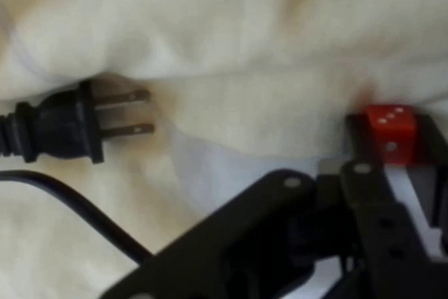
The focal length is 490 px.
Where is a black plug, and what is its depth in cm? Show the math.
Position in the image: (50, 128)
Edge pixels: (60, 158), (62, 91)
Size in the image = sqrt((62 - 60)^2 + (158 - 91)^2) = 67 px
Real size: about 2.1 cm
Distance = focal length * real size / size in the image = 490 * 2.1 / 67 = 15.4 cm
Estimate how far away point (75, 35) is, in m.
0.132
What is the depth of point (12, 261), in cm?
18.2
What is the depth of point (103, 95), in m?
0.157
